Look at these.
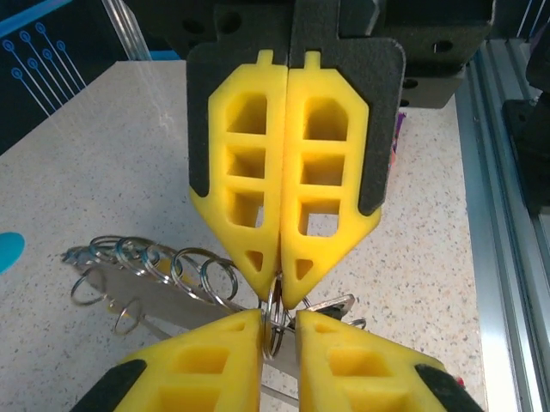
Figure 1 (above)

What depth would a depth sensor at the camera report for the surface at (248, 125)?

Around 0.092 meters.

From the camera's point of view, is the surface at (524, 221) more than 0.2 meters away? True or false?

True.

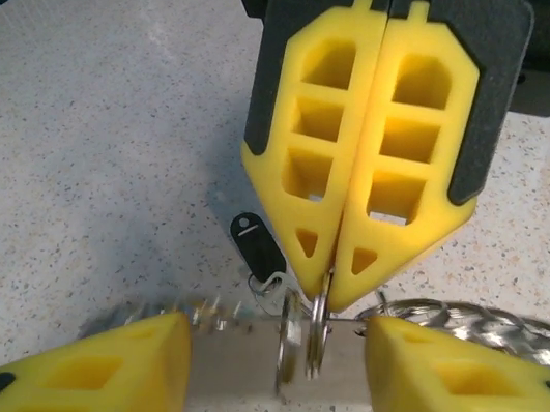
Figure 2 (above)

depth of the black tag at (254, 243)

Around 0.251 meters.

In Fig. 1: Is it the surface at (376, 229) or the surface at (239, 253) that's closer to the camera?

The surface at (239, 253).

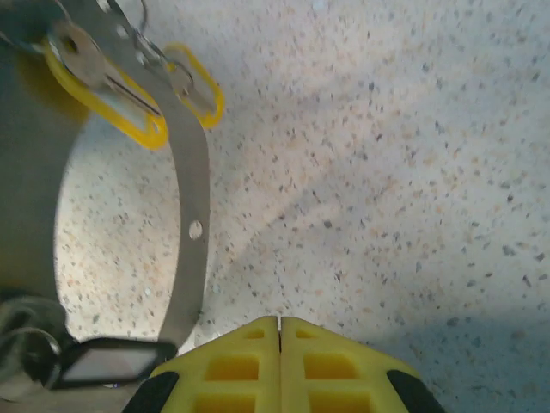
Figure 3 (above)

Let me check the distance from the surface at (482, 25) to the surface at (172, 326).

Around 0.206 meters.

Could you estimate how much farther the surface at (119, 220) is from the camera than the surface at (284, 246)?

Around 0.043 meters.

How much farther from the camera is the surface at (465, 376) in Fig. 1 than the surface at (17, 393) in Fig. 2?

0.184 meters.

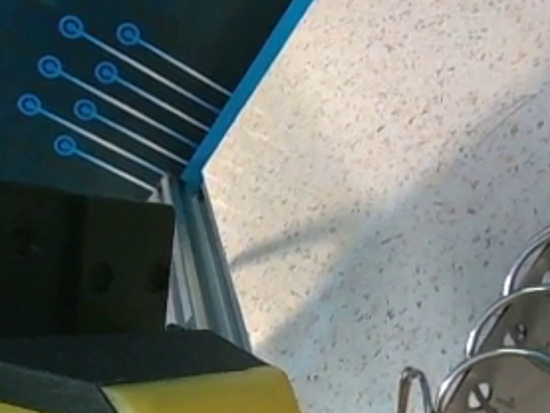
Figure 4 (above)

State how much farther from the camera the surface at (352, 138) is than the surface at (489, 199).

Around 0.127 meters.

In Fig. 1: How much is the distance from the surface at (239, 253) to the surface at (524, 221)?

Around 0.354 meters.

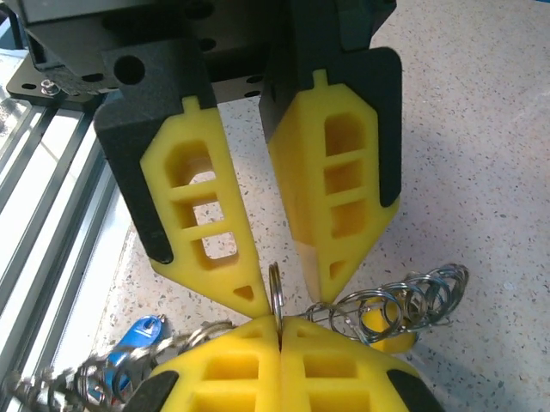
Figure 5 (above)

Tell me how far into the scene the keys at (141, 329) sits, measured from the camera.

Around 0.197 meters.

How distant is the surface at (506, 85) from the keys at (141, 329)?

Around 0.443 meters.

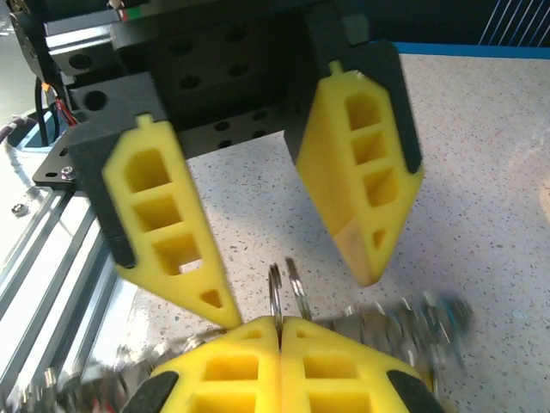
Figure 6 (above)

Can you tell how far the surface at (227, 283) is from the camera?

Around 0.095 meters.

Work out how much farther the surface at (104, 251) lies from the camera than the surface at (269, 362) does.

Around 0.206 meters.

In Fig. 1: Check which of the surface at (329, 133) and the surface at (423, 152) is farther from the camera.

The surface at (423, 152).

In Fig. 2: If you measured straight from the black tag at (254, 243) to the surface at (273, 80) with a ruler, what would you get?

Around 0.170 meters.

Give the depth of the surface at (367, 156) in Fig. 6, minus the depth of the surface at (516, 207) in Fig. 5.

-0.183 meters.

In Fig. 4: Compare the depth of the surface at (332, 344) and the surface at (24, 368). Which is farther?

The surface at (332, 344).

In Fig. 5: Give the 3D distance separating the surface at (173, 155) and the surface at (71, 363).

Around 0.177 meters.

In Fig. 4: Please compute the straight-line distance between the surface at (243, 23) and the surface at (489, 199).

Around 0.399 meters.

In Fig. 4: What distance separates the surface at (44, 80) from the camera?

Around 0.658 meters.

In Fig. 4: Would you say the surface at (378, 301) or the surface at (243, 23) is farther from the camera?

The surface at (243, 23).

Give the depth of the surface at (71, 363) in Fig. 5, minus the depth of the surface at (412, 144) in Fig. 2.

0.103 meters.

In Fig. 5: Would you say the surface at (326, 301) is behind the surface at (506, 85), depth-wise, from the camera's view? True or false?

False.

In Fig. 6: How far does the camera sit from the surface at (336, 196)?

Around 0.111 meters.

